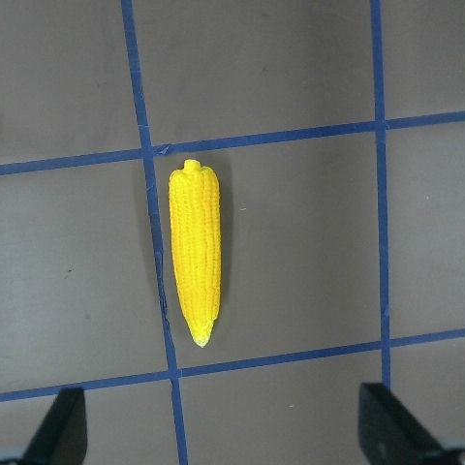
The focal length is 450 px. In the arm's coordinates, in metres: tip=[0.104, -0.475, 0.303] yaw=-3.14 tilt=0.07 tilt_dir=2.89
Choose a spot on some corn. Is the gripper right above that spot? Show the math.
Corn: at (194, 184)
Spot straight below the gripper: (180, 260)
Offset right in the image: about 0.014 m
Offset up in the image: about 0.071 m
Image right, in the arm's axes = (cos(yaw), sin(yaw)) = (cos(-3.14), sin(-3.14)) = (-1.000, -0.002)
Image up, in the arm's axes = (-sin(yaw), cos(yaw)) = (0.002, -1.000)
Move = offset right * image right + offset up * image up = 0.014 * (-1.000, -0.002) + 0.071 * (0.002, -1.000) = (-0.014, -0.071) m
Target = tip + move = (0.104, -0.475) + (-0.014, -0.071) = (0.090, -0.546) m
Distance to move = sqrt((-0.014)^2 + (-0.071)^2) = 0.072 m
Lined up (within 0.02 m)? 0.072 >= 0.02, so no
